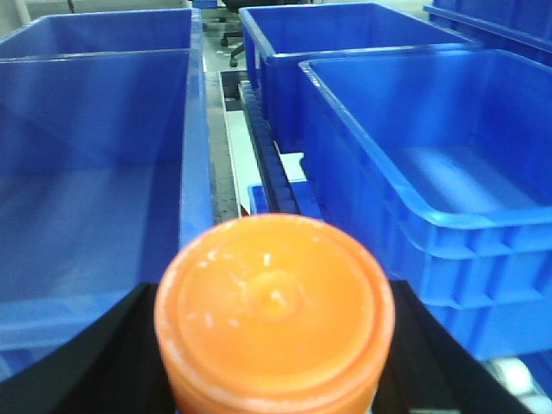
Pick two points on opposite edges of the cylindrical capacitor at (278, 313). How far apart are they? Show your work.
Real span ≈ 4.9 cm
Endpoints: (154, 313), (394, 313)
Span in pixels = 394 - 154 = 240 px
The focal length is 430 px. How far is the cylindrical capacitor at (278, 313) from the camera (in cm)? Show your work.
Distance from the camera = focal length · real span / span in pixels = 430 · 4.9 / 240 = 8.8 cm
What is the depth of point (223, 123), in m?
0.76
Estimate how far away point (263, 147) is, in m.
0.73
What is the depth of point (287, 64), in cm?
63.4
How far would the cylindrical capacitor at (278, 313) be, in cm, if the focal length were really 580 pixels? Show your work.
Distance from the camera = focal length · real span / span in pixels = 580 · 4.9 / 240 = 11.8 cm
